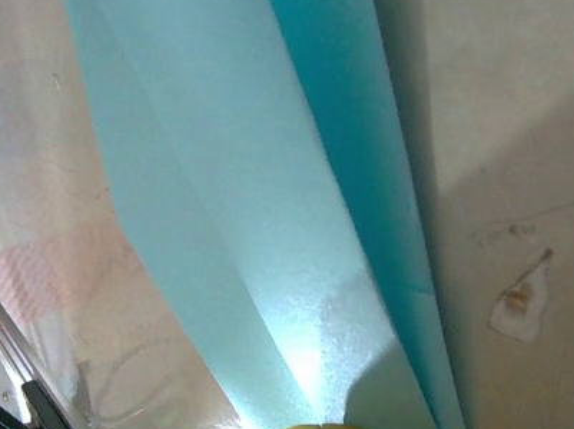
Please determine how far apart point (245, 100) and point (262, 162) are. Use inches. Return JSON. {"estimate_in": 0.4}
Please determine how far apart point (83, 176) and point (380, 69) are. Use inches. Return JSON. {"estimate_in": 4.7}
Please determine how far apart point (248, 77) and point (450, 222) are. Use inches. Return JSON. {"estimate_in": 1.4}
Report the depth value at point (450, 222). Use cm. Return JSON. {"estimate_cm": 6.0}
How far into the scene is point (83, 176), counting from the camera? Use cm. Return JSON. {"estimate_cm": 15.9}
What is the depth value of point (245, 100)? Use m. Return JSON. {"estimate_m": 0.082}
